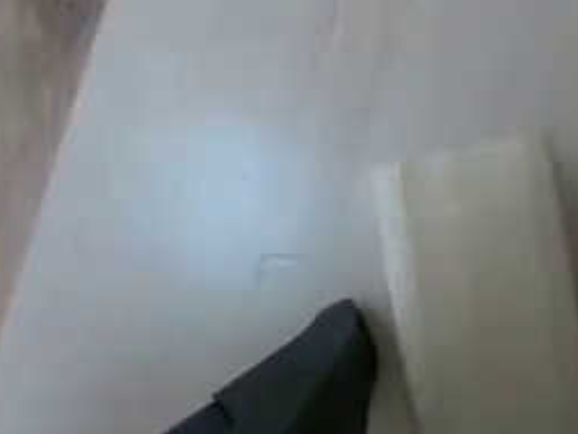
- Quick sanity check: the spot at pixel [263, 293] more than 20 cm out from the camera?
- No
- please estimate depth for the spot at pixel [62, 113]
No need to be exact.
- 12 cm
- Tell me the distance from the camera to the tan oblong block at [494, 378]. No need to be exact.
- 9 cm
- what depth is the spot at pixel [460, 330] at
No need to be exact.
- 9 cm
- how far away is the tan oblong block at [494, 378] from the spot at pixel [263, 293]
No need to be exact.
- 4 cm
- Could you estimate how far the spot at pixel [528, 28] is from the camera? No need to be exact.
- 10 cm
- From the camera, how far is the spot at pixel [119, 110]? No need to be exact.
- 11 cm
